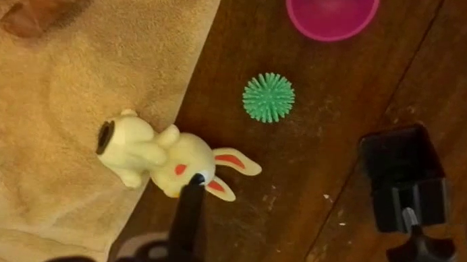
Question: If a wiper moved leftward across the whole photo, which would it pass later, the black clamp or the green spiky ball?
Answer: The green spiky ball

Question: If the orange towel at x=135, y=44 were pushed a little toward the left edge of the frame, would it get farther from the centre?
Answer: Yes

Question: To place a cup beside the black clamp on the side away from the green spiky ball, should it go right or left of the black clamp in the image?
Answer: Right

